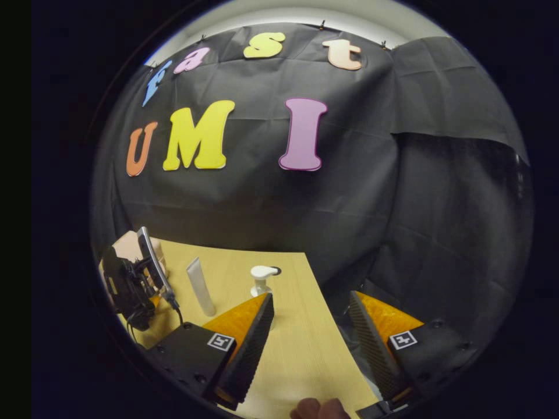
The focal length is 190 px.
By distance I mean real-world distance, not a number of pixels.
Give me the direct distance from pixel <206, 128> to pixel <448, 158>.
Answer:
94.5 cm
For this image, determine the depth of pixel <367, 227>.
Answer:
81.6 cm
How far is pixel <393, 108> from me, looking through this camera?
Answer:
69.4 cm
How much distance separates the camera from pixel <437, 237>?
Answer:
53.3 cm
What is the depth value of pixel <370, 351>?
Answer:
6.6 cm
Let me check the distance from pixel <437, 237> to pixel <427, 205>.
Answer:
15.3 cm
